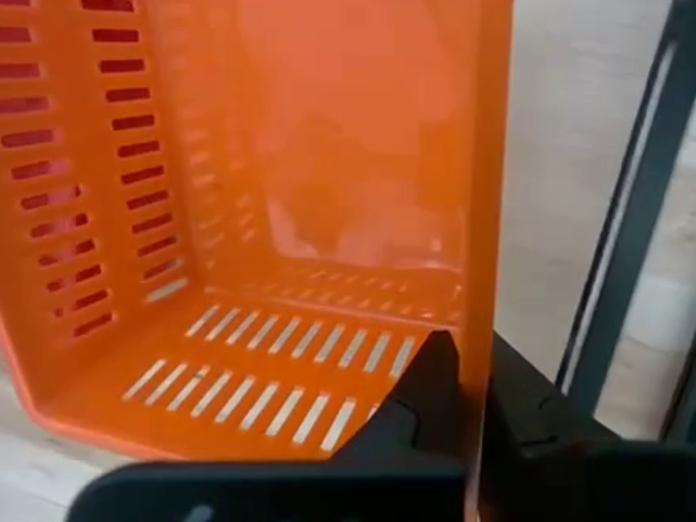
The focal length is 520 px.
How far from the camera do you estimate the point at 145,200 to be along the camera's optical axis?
0.591 feet

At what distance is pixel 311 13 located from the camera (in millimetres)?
165

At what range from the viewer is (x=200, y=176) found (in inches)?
7.56

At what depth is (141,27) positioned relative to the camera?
17.7 centimetres

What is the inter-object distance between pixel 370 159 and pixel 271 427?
91 millimetres

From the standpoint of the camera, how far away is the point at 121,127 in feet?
0.56

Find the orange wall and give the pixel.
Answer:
(481, 167)

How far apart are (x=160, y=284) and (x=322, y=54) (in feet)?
0.32

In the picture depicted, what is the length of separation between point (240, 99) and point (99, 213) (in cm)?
5.9

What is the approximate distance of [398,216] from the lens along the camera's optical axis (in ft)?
0.58

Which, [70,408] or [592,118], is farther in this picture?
[592,118]

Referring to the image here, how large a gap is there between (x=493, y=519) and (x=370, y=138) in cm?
12.9

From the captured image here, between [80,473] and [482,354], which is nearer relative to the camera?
[482,354]

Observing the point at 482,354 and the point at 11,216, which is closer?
the point at 482,354

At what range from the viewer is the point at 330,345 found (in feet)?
0.56

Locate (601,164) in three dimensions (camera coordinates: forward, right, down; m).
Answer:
(0.196, 0.102, -0.039)

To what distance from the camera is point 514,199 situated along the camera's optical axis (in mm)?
206

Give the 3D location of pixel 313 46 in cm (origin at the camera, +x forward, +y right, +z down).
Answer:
(16.8, -1.1, -6.9)
